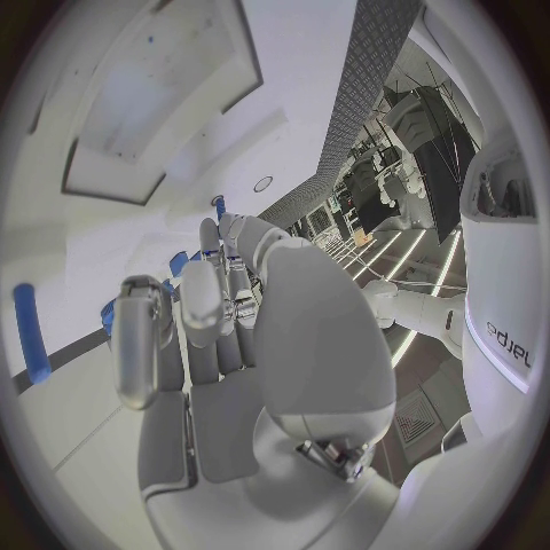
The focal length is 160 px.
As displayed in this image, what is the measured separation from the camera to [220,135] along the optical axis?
0.219 ft

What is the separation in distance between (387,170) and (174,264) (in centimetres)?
252.4

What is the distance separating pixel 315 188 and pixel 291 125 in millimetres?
234

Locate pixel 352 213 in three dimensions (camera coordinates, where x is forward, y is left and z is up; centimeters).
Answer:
(306.6, -185.3, 107.5)

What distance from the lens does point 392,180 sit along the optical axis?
5.670ft

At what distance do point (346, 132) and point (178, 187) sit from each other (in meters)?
0.187

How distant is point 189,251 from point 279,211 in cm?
18.6

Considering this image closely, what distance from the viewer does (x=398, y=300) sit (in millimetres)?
355

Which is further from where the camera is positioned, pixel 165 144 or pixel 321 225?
pixel 321 225

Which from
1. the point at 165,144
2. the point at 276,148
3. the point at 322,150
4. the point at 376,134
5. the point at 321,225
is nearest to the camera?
the point at 165,144

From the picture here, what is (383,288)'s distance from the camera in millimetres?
386

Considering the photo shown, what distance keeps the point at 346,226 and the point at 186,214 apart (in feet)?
12.130

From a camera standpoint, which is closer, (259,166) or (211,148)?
(211,148)

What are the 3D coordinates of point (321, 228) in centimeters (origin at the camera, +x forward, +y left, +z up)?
(249.7, -88.2, 61.3)

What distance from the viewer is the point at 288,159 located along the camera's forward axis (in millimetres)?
131

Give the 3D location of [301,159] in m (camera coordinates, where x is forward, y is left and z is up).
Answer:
(0.147, -0.035, 0.098)

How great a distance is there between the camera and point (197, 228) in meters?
0.141

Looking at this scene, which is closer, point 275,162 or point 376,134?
point 275,162

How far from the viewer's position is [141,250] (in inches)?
4.03

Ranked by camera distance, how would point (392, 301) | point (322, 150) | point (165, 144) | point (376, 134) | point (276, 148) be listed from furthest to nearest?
point (376, 134), point (392, 301), point (322, 150), point (276, 148), point (165, 144)

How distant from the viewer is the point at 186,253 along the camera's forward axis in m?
0.166

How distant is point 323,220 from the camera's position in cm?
240.4

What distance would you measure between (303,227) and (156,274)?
67.7 cm
